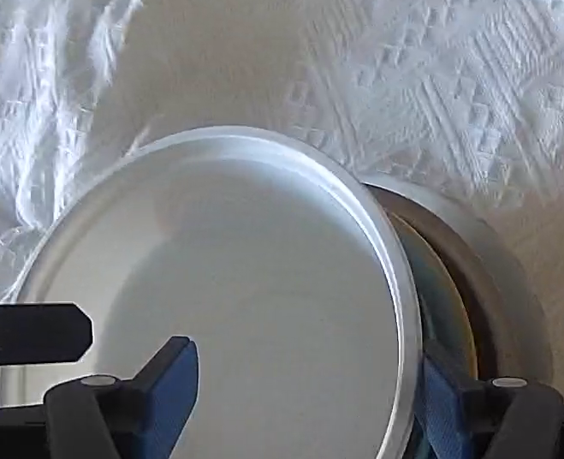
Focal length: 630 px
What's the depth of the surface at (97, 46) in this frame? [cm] Depth: 37.7 cm.
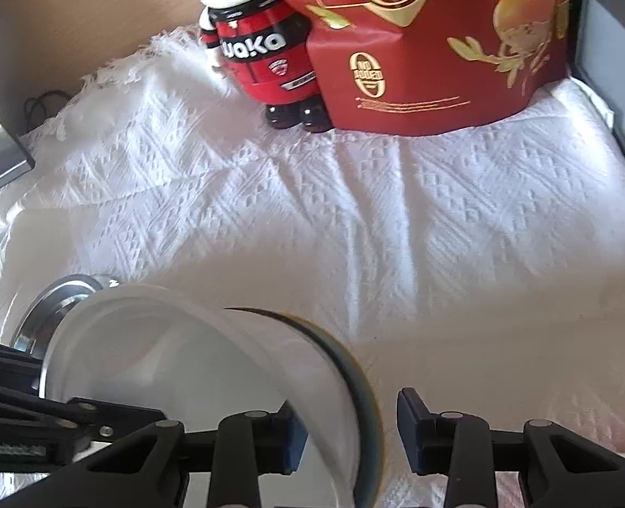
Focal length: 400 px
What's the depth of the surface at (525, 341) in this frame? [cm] Depth: 23.3 cm.
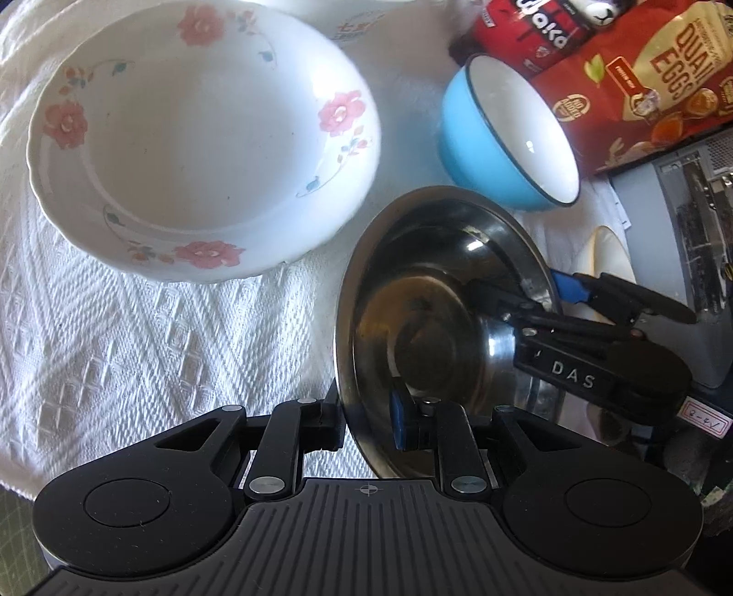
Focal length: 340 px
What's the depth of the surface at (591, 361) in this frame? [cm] Depth: 12.3 cm.
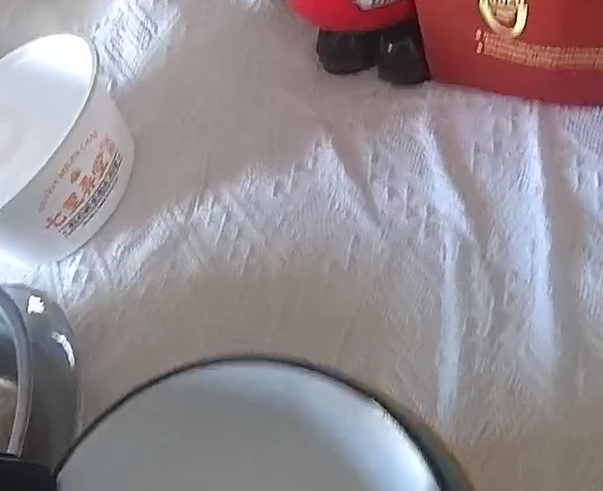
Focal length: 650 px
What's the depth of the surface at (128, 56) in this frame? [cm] Depth: 44.2 cm.
